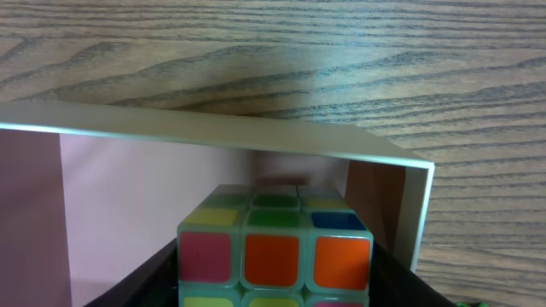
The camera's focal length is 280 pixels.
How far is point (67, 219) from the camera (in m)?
0.186
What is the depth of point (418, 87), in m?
0.160
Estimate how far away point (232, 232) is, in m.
0.077
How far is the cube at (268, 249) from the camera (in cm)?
8.0
